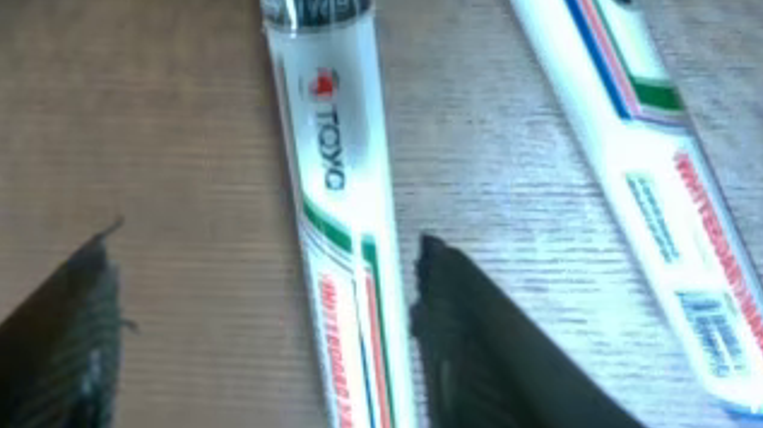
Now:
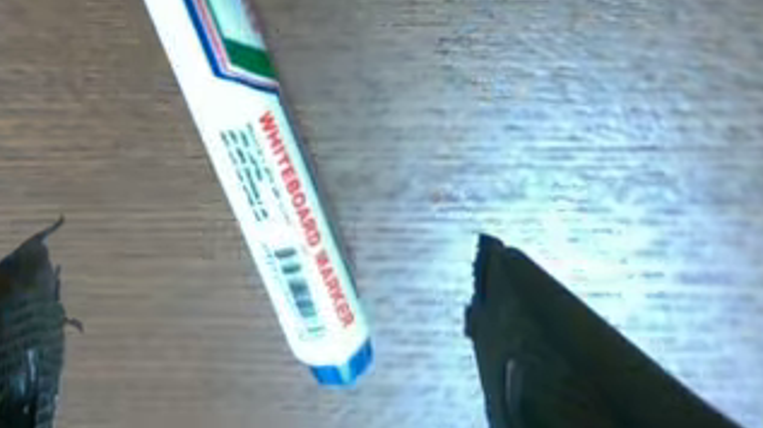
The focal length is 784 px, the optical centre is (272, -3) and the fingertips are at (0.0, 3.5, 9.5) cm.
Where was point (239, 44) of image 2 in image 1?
[646, 82]
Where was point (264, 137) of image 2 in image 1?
[679, 180]
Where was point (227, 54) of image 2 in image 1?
[635, 93]
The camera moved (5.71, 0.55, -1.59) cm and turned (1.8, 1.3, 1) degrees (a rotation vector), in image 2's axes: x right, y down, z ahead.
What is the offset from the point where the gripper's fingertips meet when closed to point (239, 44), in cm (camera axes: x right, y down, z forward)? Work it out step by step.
Match in image 1: (646, 82)
Lens distortion: small
Corrected for the turn = (646, 82) rotated by (-1.8, -1.3, -1) degrees = (627, 100)
Parallax in x = 627 - 239 = 388 px
Pixels from centre = 627 - 272 = 355 px
Depth = (focal length × move right - pixels from centre × move ahead) / parallax = (784 × 5.71 - 355 × (-1.59)) / 388 = (4476.64 - (-564.45)) / 388 = 5041.09 / 388 = 13.0 cm
Right of the camera = (x - centre x) × depth / focal length = (239 - 272) × 13.0 / 784 = -0.5 cm
Down from the camera = (y - centre y) × depth / focal length = (44 - (-3)) × 13.0 / 784 = 0.8 cm
Offset = (right, down, depth) - fingertips = (-0.5, 0.8, 13.0) - (0.0, 3.5, 9.5) = (-0.5, -2.7, 3.5) cm
Between the fingers? no
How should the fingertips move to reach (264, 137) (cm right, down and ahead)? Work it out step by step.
Match in image 1: (679, 180)
Lens distortion: small
Corrected for the turn = (679, 180) rotated by (-1.8, -1.3, -1) degrees = (663, 197)
Parallax in x = 663 - 264 = 399 px
Pixels from centre = 663 - 272 = 391 px
Depth = (focal length × move right - pixels from centre × move ahead) / parallax = (784 × 5.71 - 391 × (-1.59)) / 399 = (4476.64 - (-621.69)) / 399 = 5098.33 / 399 = 12.8 cm
Right of the camera = (x - centre x) × depth / focal length = (264 - 272) × 12.8 / 784 = -0.1 cm
Down from the camera = (y - centre y) × depth / focal length = (137 - (-3)) × 12.8 / 784 = 2.3 cm
Offset = (right, down, depth) - fingertips = (-0.1, 2.3, 12.8) - (0.0, 3.5, 9.5) = (-0.1, -1.2, 3.3) cm
Between the fingers? no
